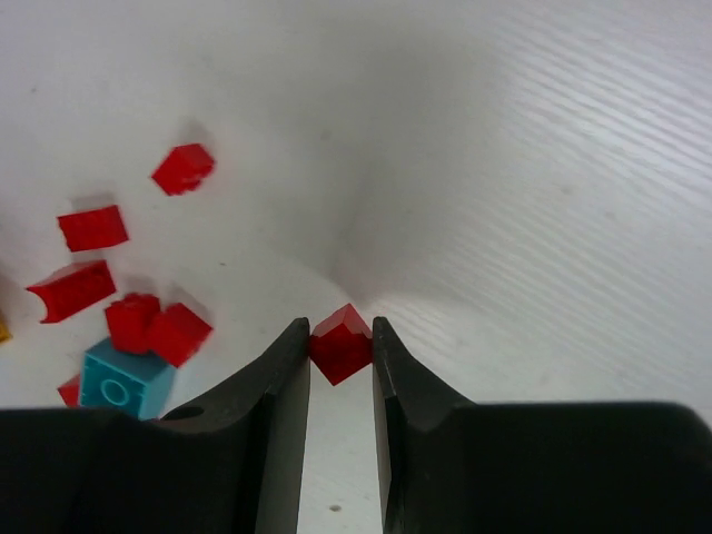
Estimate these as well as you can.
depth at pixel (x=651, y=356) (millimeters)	150
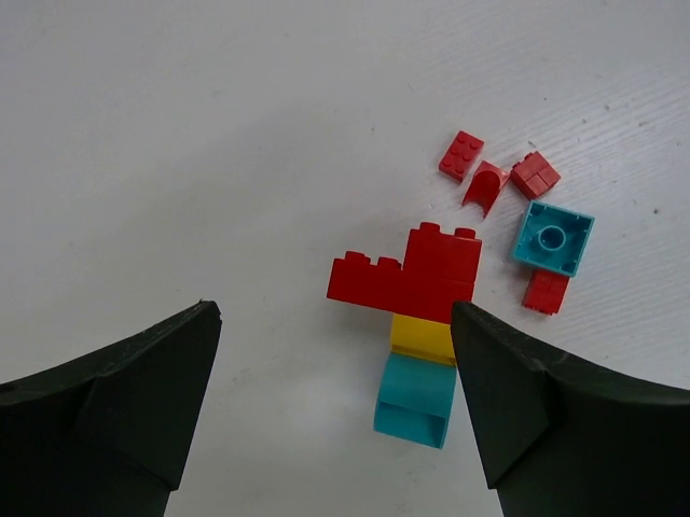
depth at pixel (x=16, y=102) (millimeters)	329
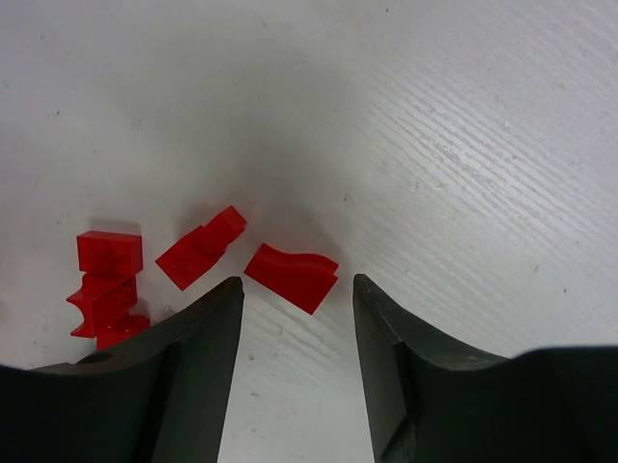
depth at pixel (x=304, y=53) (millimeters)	138
